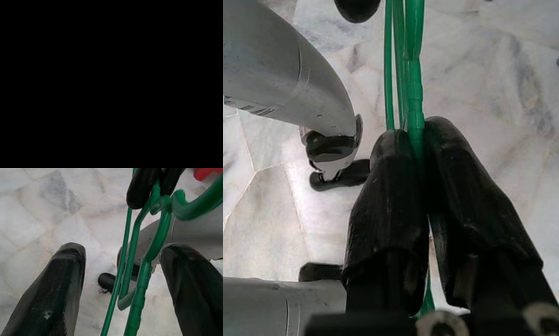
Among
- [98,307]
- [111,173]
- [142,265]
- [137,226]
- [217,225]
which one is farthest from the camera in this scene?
[111,173]

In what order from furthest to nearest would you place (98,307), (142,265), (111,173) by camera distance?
(111,173), (98,307), (142,265)

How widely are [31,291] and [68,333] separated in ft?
0.064

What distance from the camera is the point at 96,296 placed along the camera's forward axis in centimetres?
78.5

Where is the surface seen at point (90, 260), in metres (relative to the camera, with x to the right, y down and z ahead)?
(-0.087, 0.033, 0.829)

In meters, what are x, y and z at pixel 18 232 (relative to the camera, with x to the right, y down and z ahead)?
(-0.390, -0.082, 0.801)

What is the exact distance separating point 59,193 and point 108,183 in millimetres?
259

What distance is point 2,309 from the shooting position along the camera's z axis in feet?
2.302

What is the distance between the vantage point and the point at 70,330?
7.1cm

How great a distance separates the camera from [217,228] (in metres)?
0.244

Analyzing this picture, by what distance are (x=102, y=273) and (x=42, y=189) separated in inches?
18.99

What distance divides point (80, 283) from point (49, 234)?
2.591 feet

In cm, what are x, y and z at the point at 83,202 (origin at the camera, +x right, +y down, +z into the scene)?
(-13.5, -23.9, 91.5)

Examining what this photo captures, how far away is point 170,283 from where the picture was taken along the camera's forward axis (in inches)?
3.50

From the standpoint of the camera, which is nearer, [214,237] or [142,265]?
[142,265]

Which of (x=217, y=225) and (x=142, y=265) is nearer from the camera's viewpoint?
(x=142, y=265)

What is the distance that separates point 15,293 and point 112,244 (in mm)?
434

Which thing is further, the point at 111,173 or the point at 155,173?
the point at 111,173

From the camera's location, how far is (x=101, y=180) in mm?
982

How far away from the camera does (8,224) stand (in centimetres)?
80.4

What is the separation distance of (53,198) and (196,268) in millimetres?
904

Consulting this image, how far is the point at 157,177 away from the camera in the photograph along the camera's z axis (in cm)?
11.4

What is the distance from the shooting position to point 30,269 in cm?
76.4
